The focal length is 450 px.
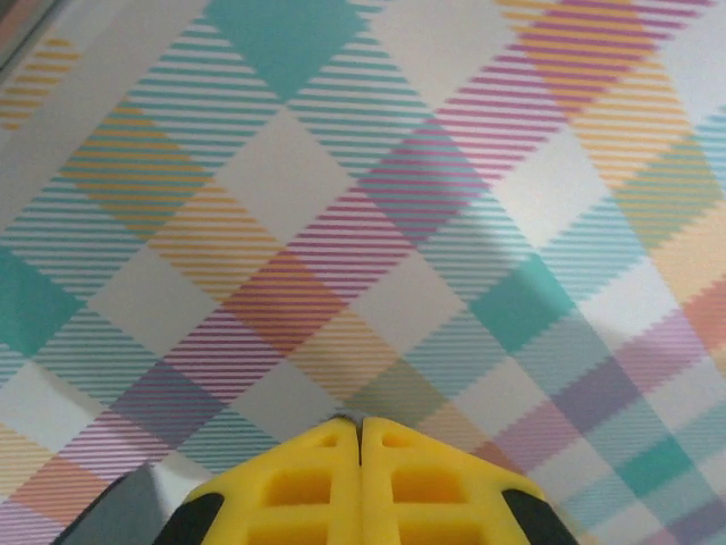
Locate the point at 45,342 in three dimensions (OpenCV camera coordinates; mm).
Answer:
(-300, 66, 426)

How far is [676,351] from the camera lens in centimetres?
51.8

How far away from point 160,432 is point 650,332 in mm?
560

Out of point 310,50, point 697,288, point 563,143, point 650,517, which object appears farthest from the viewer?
point 650,517

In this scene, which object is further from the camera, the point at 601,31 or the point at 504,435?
the point at 504,435

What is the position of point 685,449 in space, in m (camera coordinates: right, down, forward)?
(0.442, 0.235, 0.591)

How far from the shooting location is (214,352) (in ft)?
1.481

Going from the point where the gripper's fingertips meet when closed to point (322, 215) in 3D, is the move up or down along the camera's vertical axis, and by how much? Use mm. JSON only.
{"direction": "up", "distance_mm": 88}

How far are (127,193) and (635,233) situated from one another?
0.484 metres

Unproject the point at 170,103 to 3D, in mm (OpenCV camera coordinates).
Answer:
(-148, -136, 353)

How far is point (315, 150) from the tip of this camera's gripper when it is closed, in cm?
32.2

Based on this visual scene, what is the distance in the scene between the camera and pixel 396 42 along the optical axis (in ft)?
1.156

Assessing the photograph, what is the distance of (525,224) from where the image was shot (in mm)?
430

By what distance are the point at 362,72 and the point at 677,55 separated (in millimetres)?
273

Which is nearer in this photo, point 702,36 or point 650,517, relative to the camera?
point 702,36

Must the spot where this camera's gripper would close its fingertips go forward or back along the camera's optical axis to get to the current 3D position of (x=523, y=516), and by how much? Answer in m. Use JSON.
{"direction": "back", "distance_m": 0.036}

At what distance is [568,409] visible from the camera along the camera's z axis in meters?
0.538

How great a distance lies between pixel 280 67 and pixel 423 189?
15.8cm

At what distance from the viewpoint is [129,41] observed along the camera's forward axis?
0.332 metres

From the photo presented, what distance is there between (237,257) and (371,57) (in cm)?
20.8

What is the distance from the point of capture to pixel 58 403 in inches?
17.96

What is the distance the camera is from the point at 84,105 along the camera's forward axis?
1.137 feet

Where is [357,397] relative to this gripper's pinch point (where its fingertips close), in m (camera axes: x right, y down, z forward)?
(0.001, 0.103, 0.403)

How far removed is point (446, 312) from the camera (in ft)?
1.518

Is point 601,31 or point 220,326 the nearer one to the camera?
point 601,31

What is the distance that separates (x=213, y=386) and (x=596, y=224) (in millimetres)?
423

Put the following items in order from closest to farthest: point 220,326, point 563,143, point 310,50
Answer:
point 310,50 < point 563,143 < point 220,326
